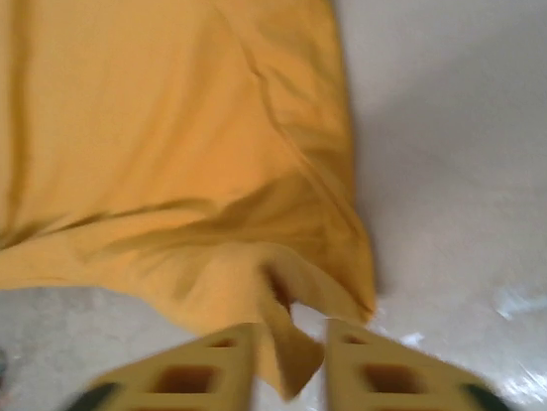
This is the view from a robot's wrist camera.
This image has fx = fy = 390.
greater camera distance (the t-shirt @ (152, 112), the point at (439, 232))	t-shirt @ (152, 112)
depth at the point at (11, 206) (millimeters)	425
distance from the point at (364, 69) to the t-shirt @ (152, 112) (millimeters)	164
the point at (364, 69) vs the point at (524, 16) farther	point at (364, 69)
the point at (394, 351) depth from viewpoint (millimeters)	74
